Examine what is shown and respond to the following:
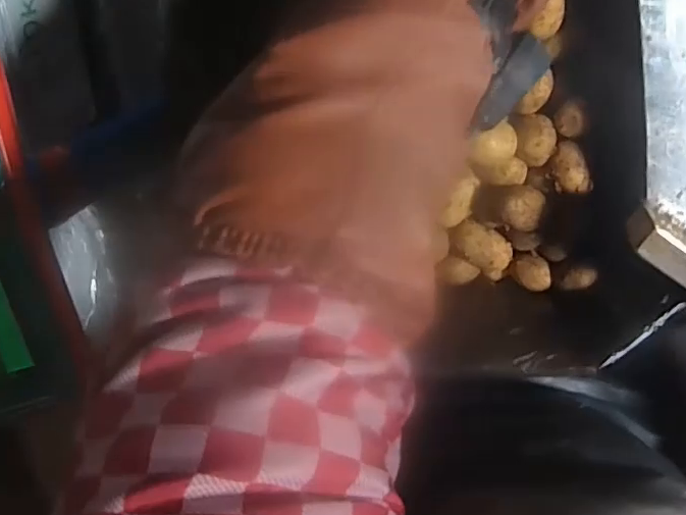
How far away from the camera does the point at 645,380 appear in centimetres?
58.7

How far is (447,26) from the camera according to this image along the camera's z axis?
0.869 ft

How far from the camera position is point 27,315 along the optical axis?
0.382 metres

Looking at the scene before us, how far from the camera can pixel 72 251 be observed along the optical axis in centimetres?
57.5

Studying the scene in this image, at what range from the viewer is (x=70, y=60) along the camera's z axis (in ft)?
1.998

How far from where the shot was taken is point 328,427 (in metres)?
0.177

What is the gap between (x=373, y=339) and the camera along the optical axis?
0.203 m

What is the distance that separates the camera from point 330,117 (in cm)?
21.2
